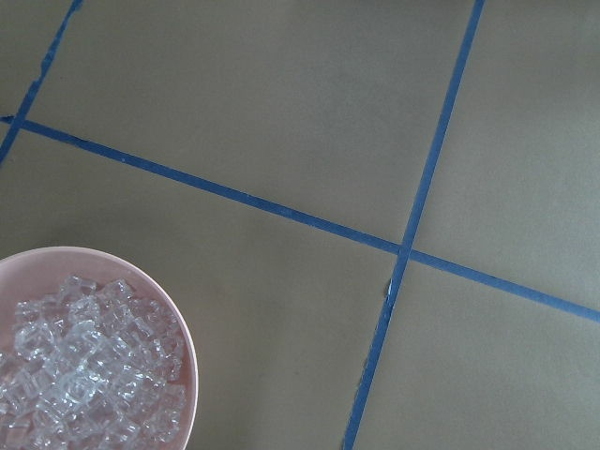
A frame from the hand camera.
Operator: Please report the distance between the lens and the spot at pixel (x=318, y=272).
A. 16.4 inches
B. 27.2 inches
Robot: A
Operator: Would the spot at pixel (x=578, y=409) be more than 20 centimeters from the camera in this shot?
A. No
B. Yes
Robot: B
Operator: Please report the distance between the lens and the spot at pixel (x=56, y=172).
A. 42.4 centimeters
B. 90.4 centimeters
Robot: A
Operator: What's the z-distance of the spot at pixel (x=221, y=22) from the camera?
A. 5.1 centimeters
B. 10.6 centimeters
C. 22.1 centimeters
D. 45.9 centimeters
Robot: D
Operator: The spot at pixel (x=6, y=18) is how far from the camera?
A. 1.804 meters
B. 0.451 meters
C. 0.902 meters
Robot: B
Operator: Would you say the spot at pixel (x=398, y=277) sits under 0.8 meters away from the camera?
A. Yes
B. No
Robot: A
